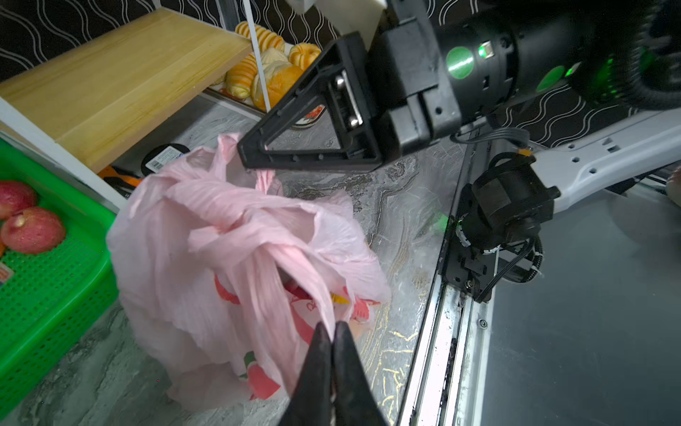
[request] Quick one: pixel <349, 351> or pixel <156, 90>, which is farther out from the camera? Tell me briefly.
[reply] Pixel <156, 90> sits farther back.
[request] From this vantage point, how far off is pixel <399, 358>? Use centimeters. Tell me briefly.
[reply] I'd estimate 31.5 cm.
[request] Compute the depth of pixel <449, 190> in camera coordinates. Use centimeters. Tell me briefly.
[reply] Roughly 46.1 cm from the viewpoint.
[request] From the camera, how far is pixel <348, 138>? Use centimeters. Tell me briefly.
[reply] Roughly 13.1 cm.
[request] Tell me which of pixel <465, 383> and pixel <324, 359> sits nearer to the lens. Tell me briefly.
[reply] Pretty sure it's pixel <324, 359>.
[request] how far apart pixel <399, 358> and pixel <156, 90>
Use centimeters. Tell me briefly.
[reply] Best guess: 45.3 cm.
[request] What distance separates pixel <348, 138> from pixel <349, 351>? Use centimeters. Tell me briefly.
[reply] My estimate is 9.5 cm.
